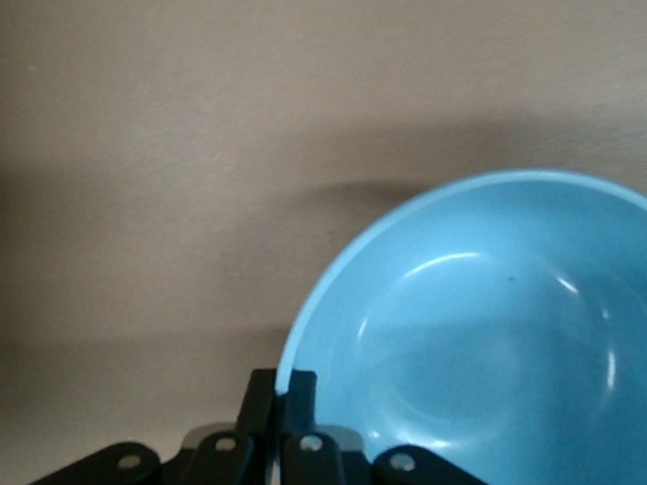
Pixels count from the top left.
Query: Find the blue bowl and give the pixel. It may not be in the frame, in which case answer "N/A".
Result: <539, 354>
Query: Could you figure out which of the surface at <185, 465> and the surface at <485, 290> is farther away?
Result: surface at <485, 290>
